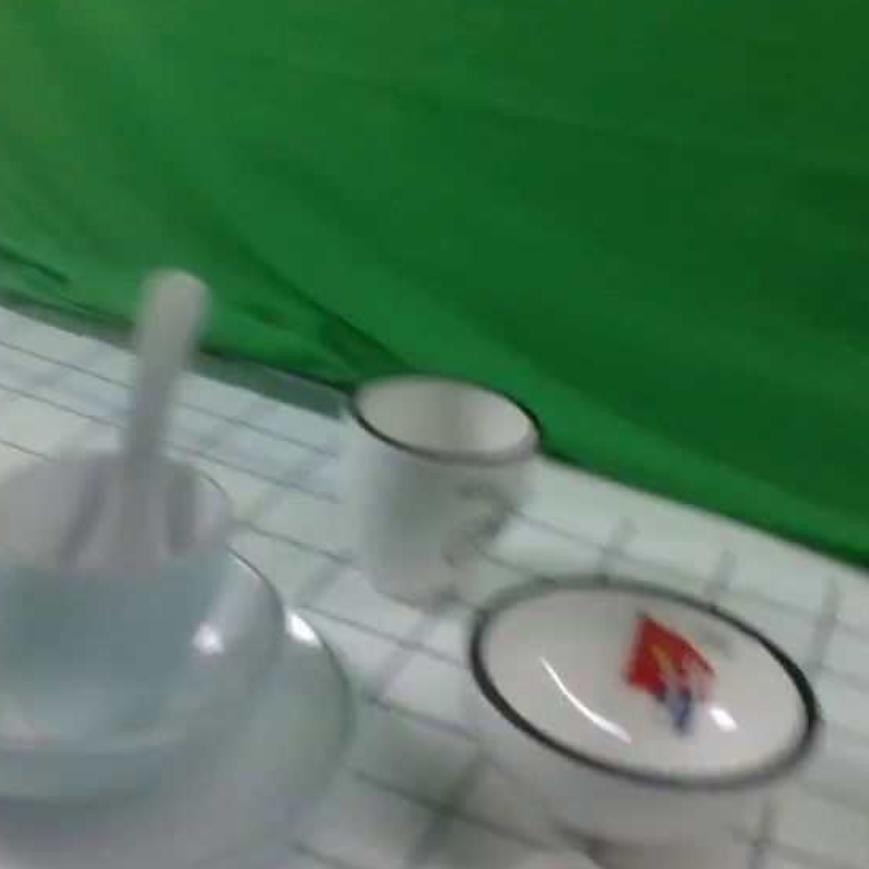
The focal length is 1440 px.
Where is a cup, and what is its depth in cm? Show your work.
Pixel: (444, 436)
Edges: (433, 597), (445, 380)
Apparent size = √((445 - 433)² + (597 - 380)²) = 217 px
Physical size ≈ 8.8 cm
Depth = focal length × physical size / apparent size = 1440 × 8.8 / 217 = 58.4 cm
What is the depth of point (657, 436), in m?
0.698
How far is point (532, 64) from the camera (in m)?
0.680
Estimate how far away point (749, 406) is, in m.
0.677
